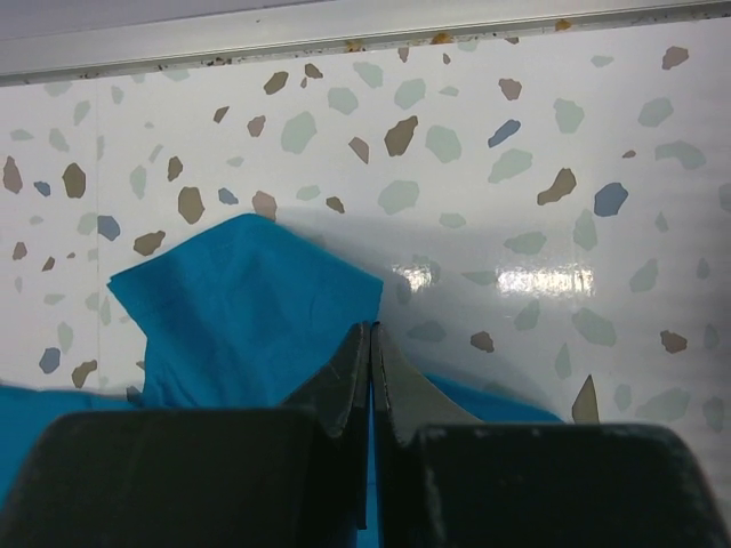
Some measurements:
Q1. does the camera sit more than 0.1m from the spot at x=513, y=37
A1. Yes.

Q2. Range to the spot at x=479, y=383?
A2. 0.203m.

Q3. Answer this for the image: the spot at x=46, y=103 closer to the camera than the spot at x=562, y=210?
A3. No.

Q4. Compute the depth difference, the spot at x=145, y=42 minus the spot at x=657, y=160.
A4. 0.047m.

